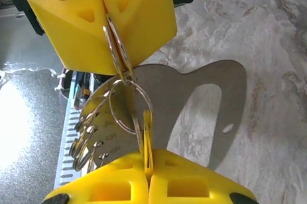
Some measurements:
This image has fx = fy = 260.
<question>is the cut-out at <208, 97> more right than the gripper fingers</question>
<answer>Yes</answer>
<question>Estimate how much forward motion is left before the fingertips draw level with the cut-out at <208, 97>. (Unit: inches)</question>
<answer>12.3</answer>
